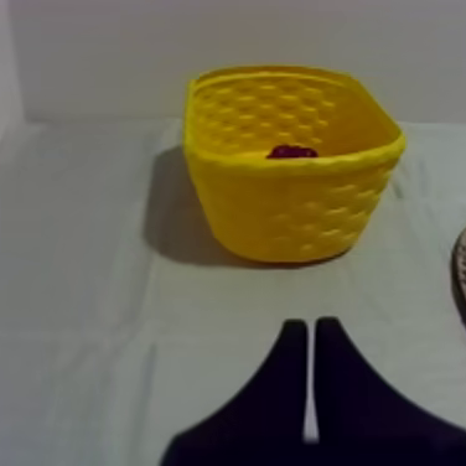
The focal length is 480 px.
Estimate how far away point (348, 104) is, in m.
0.527
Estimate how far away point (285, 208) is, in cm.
38.2
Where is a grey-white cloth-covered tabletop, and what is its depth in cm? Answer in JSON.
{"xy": [68, 310], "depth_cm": 37.1}
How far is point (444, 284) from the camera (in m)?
0.430
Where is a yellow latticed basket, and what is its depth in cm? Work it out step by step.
Pixel: (291, 205)
Endpoints: (187, 164), (395, 164)
Apparent size = 395 - 187 = 208 px
Real size: about 17.1 cm
Distance = focal length * real size / apparent size = 480 * 17.1 / 208 = 39.5 cm
